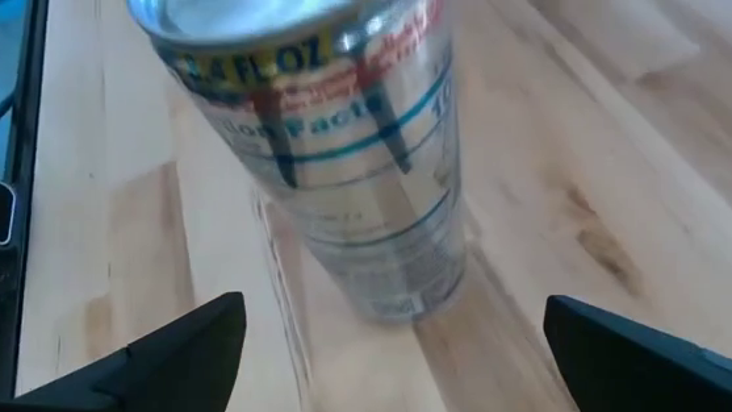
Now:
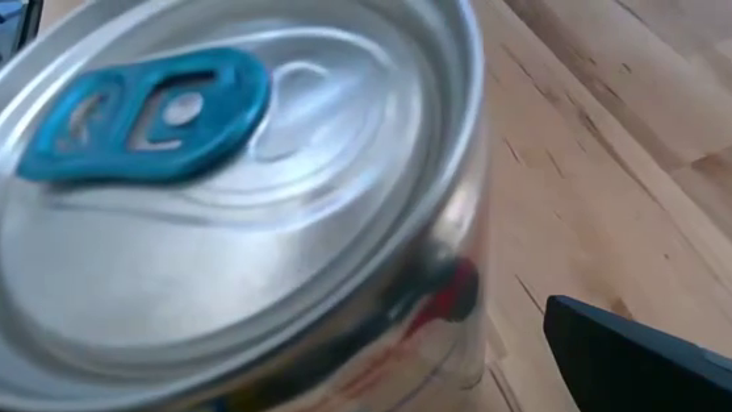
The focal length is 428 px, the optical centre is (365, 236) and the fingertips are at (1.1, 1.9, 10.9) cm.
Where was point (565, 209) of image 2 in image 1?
[531, 122]
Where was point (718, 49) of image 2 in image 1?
out of view
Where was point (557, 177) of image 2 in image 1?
[524, 96]
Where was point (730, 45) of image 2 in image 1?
out of view
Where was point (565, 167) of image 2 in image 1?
[528, 87]
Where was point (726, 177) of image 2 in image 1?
[663, 90]
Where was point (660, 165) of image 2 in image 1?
[609, 82]
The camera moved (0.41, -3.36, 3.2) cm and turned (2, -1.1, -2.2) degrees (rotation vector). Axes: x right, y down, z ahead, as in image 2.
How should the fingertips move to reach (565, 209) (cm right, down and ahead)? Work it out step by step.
Same point in image 1: (531, 122)
Lens distortion: small
With the camera's turn undone = (531, 122) rotated by (-2, 1.1, 2.2) degrees = (543, 144)
Disparity in y = 144 − 209 = -65 px
Pixels from centre = 144 − 236 = -92 px
Depth = (focal length × move down − pixels from centre × move ahead) ÷ disparity = (428 × (-3.36) − (-92) × 3.2) ÷ (-65) = (-1438.08 − (-294.4)) ÷ (-65) = -1143.68 ÷ (-65) = 17.6 cm
Right of the camera = (x − centre x) × depth ÷ focal length = (565 − 365) × 17.6 ÷ 428 = 8.2 cm
Down from the camera = (y − centre y) × depth ÷ focal length = (209 − 236) × 17.6 ÷ 428 = -1.1 cm
Offset = (right, down, depth) − fingertips = (8.2, -1.1, 17.6) − (1.1, 1.9, 10.9) = (7.1, -3.0, 6.7) cm
Between the fingers? no
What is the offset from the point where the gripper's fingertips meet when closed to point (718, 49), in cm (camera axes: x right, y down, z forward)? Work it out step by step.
Same point in image 1: out of view, so can't triangulate
Depth ≈ 19.2 cm
Right of the camera ≈ 16.0 cm
Down from the camera ≈ -8.5 cm
Offset = (right, down, depth) − fingertips = (16.0, -8.5, 19.2) − (1.1, 1.9, 10.9) = (14.9, -10.4, 8.3) cm
Between the fingers? no
